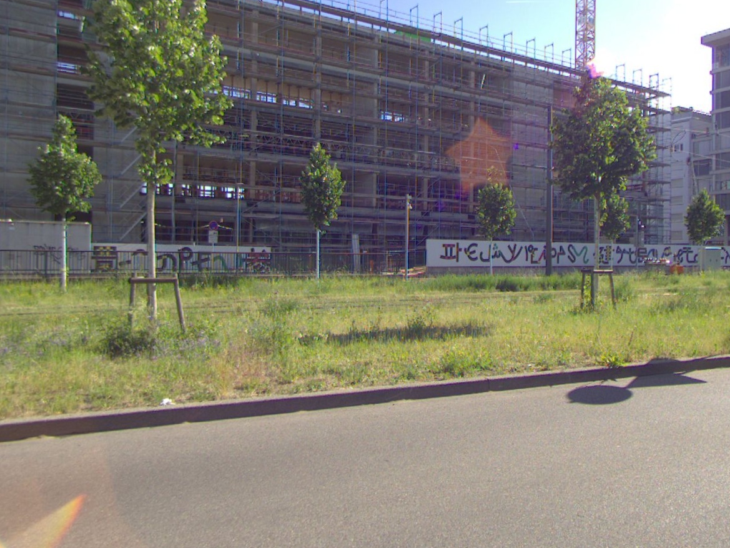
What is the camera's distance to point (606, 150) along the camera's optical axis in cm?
1352

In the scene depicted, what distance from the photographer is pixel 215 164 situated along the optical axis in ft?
143

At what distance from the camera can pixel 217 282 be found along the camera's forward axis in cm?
2367

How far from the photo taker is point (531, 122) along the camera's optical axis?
202 ft

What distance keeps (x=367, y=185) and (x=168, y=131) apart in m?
44.0

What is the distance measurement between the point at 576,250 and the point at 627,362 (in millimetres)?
51092

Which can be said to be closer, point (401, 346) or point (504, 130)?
point (401, 346)

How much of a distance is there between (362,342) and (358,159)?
44.3 meters

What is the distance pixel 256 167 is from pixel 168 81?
44.3m

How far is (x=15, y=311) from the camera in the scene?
1465 centimetres

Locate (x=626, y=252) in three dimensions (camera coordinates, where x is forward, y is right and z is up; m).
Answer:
(58.45, 25.43, 2.04)

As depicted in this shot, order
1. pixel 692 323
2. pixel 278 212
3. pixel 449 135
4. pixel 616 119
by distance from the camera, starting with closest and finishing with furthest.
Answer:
pixel 692 323 → pixel 616 119 → pixel 278 212 → pixel 449 135

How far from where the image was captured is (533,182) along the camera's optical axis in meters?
60.0

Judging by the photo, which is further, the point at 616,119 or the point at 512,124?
the point at 512,124

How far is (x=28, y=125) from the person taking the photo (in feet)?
129

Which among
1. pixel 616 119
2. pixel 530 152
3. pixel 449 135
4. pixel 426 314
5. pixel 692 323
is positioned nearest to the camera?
pixel 692 323

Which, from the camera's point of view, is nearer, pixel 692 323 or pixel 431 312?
pixel 692 323

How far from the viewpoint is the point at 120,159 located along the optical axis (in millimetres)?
42136

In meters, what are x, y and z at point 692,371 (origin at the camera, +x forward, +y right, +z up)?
(7.17, 3.89, -1.11)

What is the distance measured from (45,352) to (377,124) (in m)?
47.3

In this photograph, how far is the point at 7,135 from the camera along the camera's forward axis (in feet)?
127

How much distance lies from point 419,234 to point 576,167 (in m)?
39.1

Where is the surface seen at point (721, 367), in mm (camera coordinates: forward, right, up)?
(7452, 4411, -1103)
